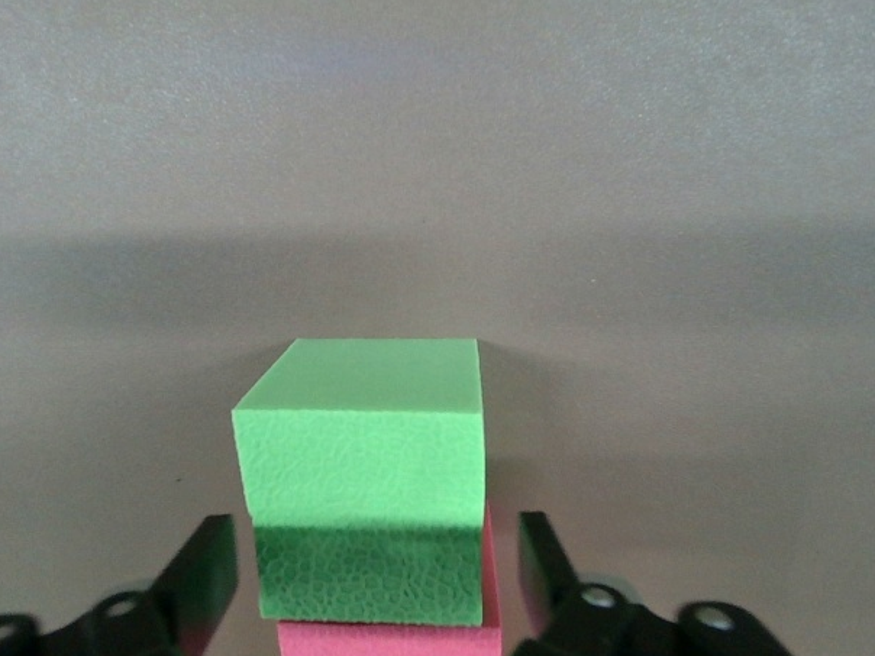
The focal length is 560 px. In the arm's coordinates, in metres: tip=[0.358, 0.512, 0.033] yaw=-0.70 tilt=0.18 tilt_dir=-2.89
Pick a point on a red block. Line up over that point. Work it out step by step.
Red block: pixel (390, 645)
Where the gripper would land: (378, 527)
Offset right in the picture ≈ 0.007 m
Offset up in the picture ≈ -0.014 m
Picture right, in the arm's axes = (cos(yaw), sin(yaw)) = (cos(-0.70), sin(-0.70)) = (0.765, -0.644)
Picture up, in the arm's axes = (-sin(yaw), cos(yaw)) = (0.644, 0.765)
Move = offset right * picture right + offset up * picture up = 0.007 * (0.765, -0.644) + (-0.014) * (0.644, 0.765) = (-0.004, -0.015) m
New position = tip + move = (0.358, 0.512) + (-0.004, -0.015) = (0.354, 0.497) m
Length of the move = sqrt((-0.004)^2 + (-0.015)^2) = 0.016 m
Lined up already (within 0.02 m)? 0.016 < 0.02, so yes
